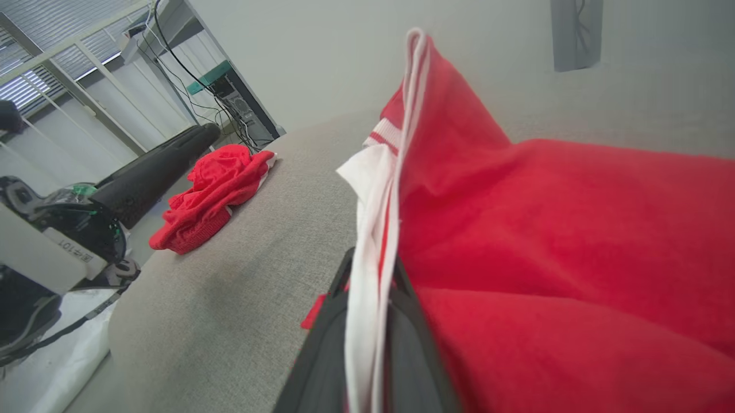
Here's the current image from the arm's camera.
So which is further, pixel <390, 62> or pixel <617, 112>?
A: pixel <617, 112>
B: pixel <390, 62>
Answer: B
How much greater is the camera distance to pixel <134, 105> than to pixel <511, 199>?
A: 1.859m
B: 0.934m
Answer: A
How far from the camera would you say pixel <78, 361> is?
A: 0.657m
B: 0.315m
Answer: A
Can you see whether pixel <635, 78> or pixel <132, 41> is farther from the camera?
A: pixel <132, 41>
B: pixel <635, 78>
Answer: A
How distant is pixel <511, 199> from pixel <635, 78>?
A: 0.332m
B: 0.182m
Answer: B
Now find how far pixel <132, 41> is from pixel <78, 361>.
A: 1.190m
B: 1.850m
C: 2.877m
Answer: A
